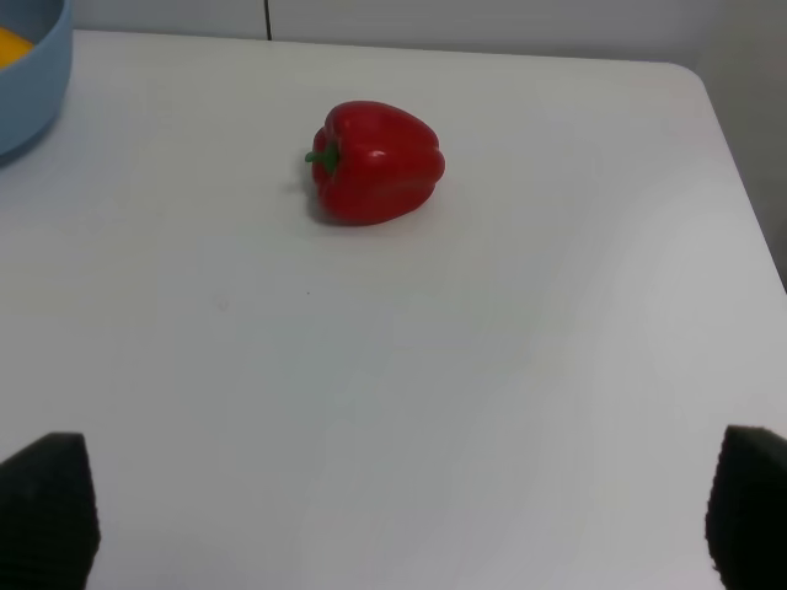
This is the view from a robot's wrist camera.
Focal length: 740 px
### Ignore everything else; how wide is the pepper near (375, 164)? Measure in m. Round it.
A gripper closing on the pepper near (375, 164) needs an opening of about 0.09 meters.

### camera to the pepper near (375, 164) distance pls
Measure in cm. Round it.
The estimated depth of the pepper near (375, 164) from the camera is 49 centimeters.

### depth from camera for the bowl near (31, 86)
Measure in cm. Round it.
The bowl near (31, 86) lies at roughly 50 centimeters from the camera.

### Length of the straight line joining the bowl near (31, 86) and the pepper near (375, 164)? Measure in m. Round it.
A string stretched from the bowl near (31, 86) to the pepper near (375, 164) would measure 0.24 meters.

